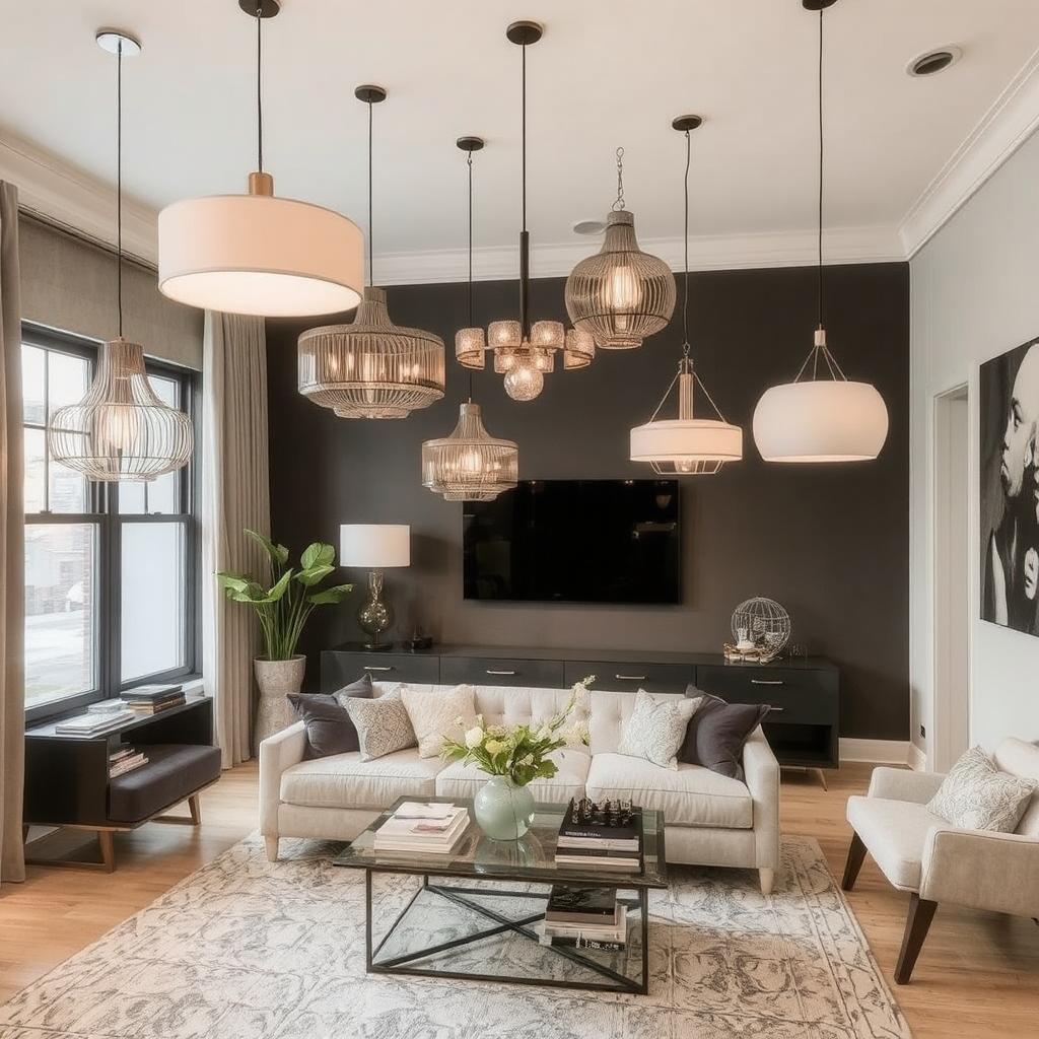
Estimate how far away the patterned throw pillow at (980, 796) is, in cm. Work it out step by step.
Edges: (943, 778), (1018, 826)
True size ≈ 31.1 cm
Size in pixels = √((1018 − 943)² + (826 − 778)²) = 89 px
Focal length ≈ 840 px
Depth = focal length × true size ÷ size in pixels = 840 × 31.1 ÷ 89 = 293.5 cm
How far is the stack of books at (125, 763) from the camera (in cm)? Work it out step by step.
Edges: (108, 777), (148, 757)
True size ≈ 20.8 cm
Size in pixels = √((148 − 108)² + (777 − 757)²) = 45 px
Depth = focal length × true size ÷ size in pixels = 840 × 20.8 ÷ 45 = 388.3 cm
